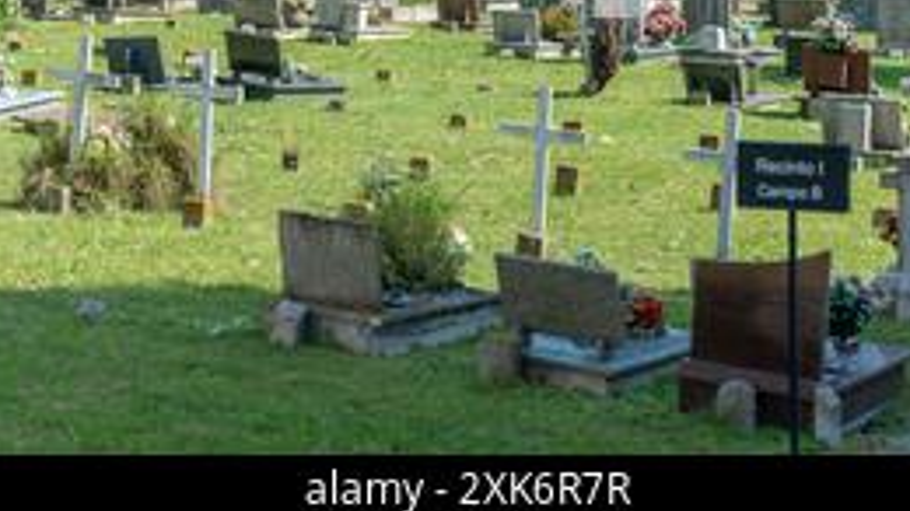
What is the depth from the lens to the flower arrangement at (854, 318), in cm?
897.7
